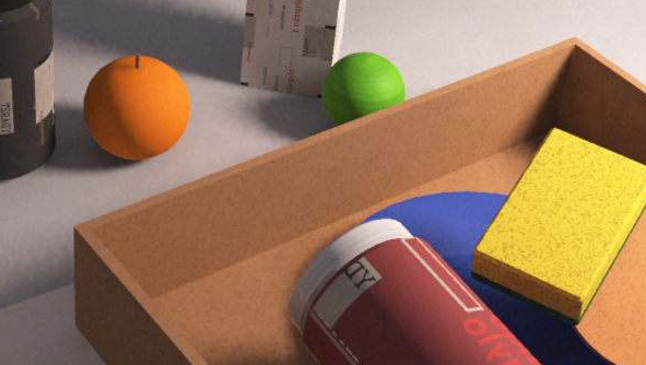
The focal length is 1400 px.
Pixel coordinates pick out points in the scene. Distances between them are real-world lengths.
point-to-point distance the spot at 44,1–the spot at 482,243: 29.5 centimetres.
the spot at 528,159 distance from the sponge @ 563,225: 18.3 centimetres.
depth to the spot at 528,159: 95.1 centimetres.
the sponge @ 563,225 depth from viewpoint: 77.3 centimetres.
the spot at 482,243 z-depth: 76.8 centimetres.
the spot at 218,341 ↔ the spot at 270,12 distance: 26.1 centimetres.
